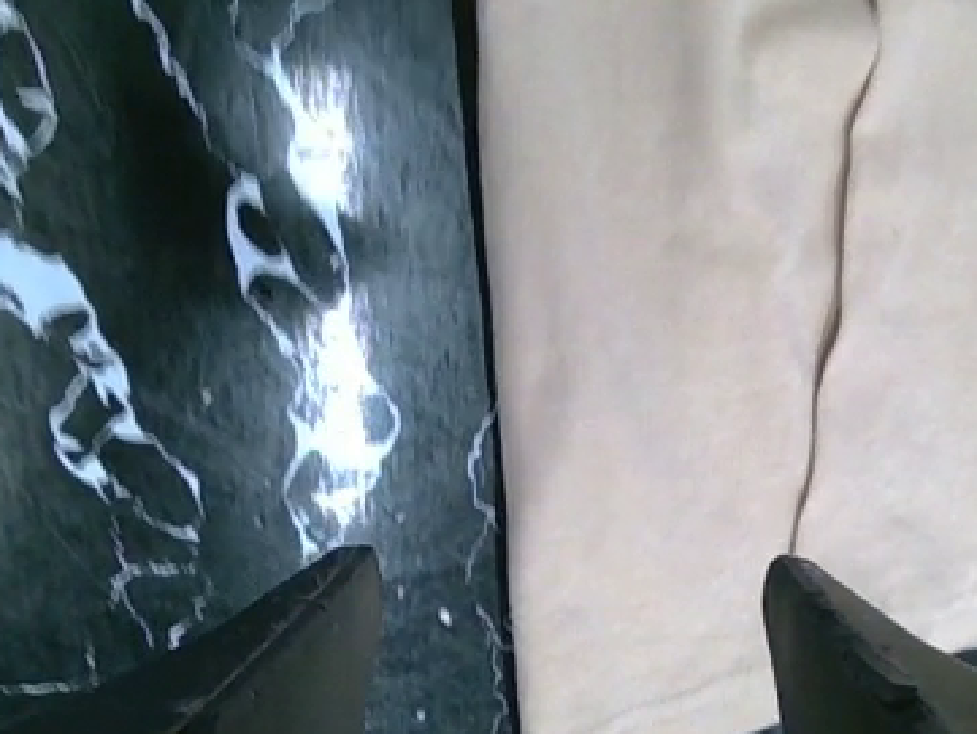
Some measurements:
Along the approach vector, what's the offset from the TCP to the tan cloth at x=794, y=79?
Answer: About 6.1 inches.
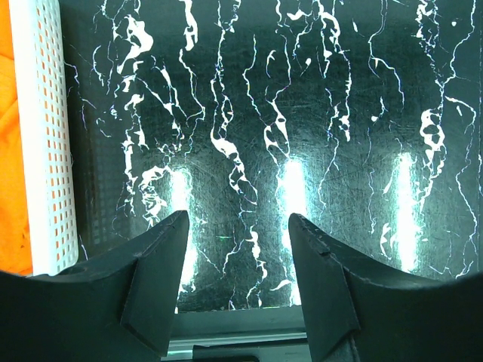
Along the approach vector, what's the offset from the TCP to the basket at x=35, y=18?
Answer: About 5.6 inches.
